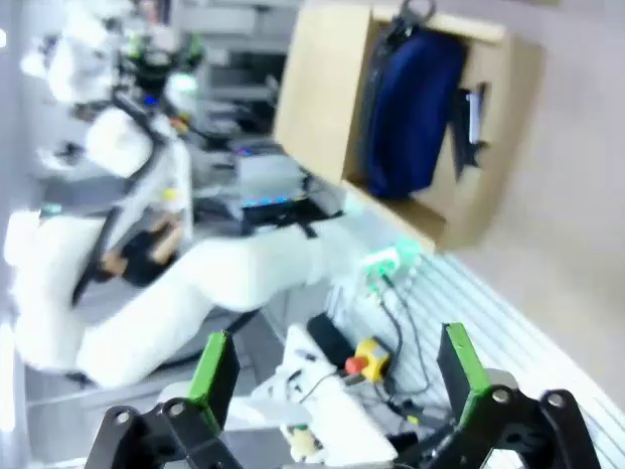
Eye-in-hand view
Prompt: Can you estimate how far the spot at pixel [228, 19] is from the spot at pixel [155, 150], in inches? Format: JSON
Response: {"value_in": 103.7}

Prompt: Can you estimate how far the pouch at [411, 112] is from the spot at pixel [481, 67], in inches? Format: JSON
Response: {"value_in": 4.0}

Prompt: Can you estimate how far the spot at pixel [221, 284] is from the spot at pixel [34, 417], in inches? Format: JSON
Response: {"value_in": 122.5}

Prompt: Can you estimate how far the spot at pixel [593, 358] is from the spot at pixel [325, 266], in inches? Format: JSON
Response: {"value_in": 18.8}

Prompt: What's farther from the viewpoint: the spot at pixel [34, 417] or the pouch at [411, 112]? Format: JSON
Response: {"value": "spot at pixel [34, 417]"}

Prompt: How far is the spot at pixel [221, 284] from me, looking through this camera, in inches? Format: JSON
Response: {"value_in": 22.3}

